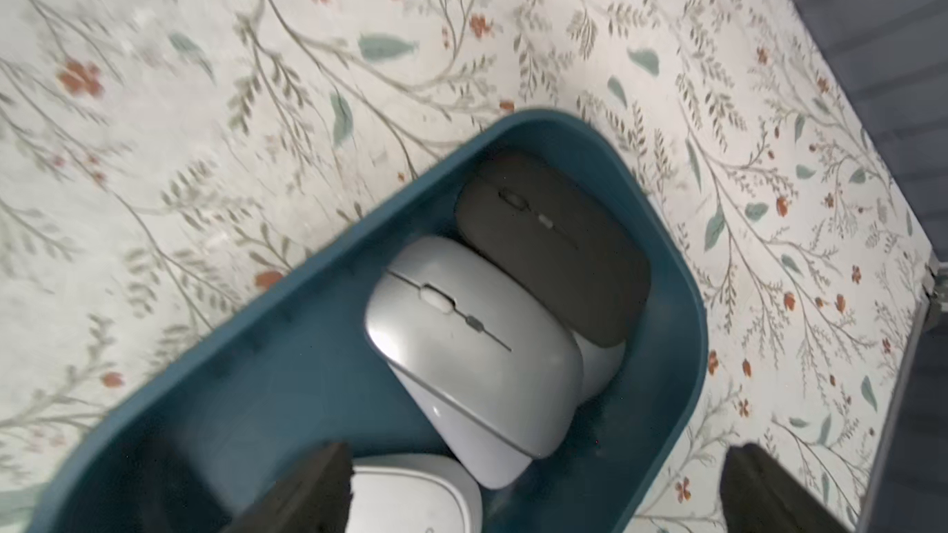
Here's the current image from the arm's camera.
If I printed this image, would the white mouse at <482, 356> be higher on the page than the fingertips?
Yes
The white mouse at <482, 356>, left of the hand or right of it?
Left
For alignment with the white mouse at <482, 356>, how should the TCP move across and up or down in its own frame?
2.6 cm to the left and 5.1 cm down
